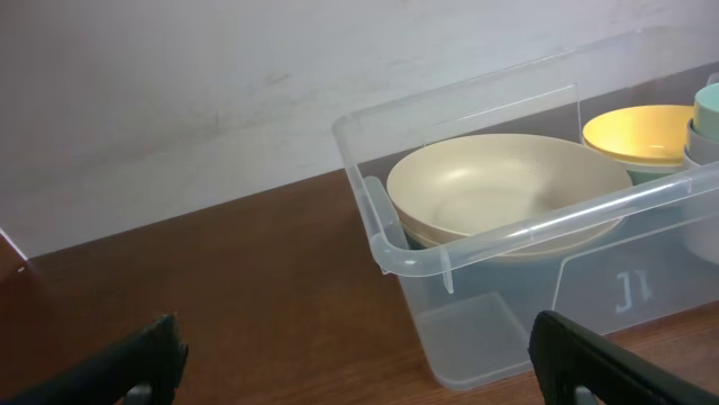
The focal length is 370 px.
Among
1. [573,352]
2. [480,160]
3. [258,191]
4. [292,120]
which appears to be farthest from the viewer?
[258,191]

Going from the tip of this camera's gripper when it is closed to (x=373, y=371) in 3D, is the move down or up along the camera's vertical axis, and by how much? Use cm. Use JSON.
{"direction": "down", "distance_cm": 9.6}

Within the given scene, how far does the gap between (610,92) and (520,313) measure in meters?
0.358

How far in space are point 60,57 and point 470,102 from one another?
1.840 ft

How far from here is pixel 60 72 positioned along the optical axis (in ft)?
1.684

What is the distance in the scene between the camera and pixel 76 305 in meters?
0.464

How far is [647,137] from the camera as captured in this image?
38.8 cm

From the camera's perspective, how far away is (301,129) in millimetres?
591

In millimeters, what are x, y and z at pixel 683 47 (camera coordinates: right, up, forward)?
(342, 165, 384)

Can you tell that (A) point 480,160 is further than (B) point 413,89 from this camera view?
No

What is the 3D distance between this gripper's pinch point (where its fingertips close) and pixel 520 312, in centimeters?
15.8

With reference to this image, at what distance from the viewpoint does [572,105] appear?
1.424 feet

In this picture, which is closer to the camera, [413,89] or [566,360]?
[566,360]

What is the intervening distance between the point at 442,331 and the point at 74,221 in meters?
0.669

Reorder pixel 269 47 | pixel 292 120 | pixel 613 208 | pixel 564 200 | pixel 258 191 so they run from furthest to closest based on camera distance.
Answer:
pixel 258 191
pixel 292 120
pixel 269 47
pixel 564 200
pixel 613 208

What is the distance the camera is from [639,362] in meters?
0.066

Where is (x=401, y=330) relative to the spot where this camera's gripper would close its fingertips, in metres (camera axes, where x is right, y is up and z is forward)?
(0.035, -0.073, 0.212)

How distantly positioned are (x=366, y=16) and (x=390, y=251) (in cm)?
45.1

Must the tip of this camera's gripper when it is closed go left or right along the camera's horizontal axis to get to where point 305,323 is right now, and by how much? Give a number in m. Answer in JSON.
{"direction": "left", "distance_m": 0.051}

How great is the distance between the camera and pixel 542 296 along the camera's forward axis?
21.3 cm

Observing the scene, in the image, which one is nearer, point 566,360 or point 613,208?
point 566,360

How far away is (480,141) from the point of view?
16.24 inches

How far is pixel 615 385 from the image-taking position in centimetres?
6.6

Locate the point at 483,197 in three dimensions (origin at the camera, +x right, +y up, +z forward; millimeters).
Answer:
(131, 7, 391)

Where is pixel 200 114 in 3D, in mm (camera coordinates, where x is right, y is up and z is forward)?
(-248, 138, 561)

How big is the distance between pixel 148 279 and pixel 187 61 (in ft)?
1.021

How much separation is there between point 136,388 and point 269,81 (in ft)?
1.747
